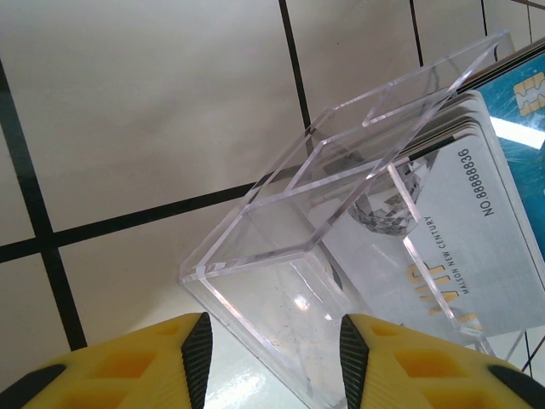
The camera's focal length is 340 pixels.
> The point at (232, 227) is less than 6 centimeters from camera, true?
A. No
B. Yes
A. No
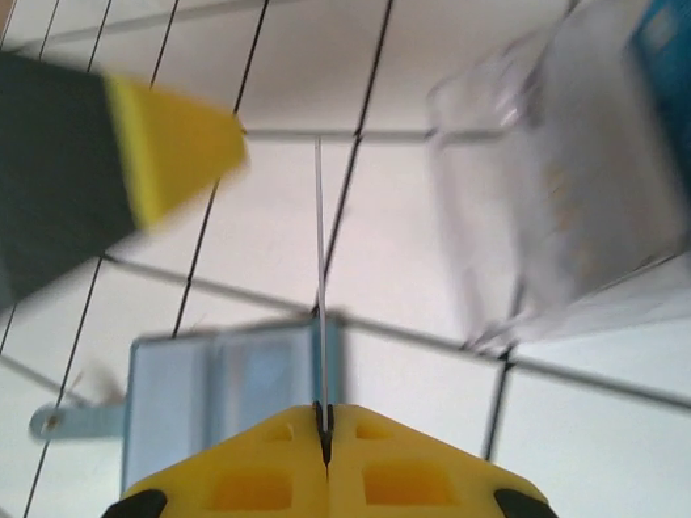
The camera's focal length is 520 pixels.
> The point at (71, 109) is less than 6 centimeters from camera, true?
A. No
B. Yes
A. No
